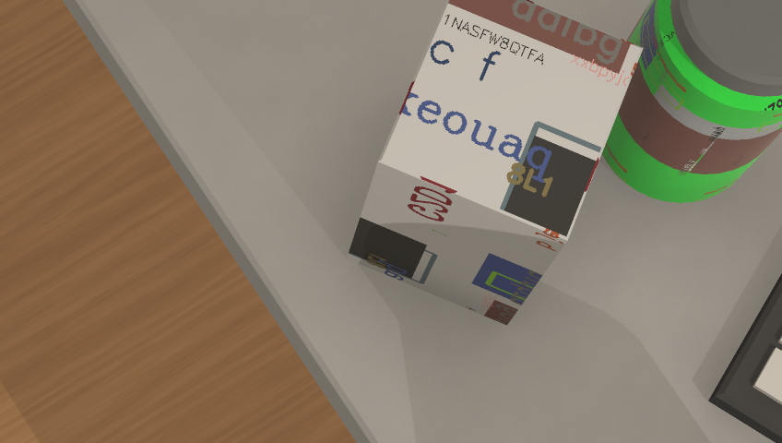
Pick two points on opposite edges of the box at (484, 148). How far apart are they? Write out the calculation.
Real span ≈ 6.2 cm
Endpoints: (399, 113), (587, 191)
Span in the image = sqrt((587 - 399)^2 + (191 - 113)^2) = 204 px
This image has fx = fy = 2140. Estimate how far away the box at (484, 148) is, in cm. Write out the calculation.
Distance = focal length * real span / span in the image = 2140 * 6.2 / 204 = 65.0 cm
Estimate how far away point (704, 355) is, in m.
0.767
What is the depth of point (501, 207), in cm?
64.4
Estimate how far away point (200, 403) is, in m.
1.536
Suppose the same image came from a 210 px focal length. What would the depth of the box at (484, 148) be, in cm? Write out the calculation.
Distance = focal length * real span / span in the image = 210 * 6.2 / 204 = 6.4 cm
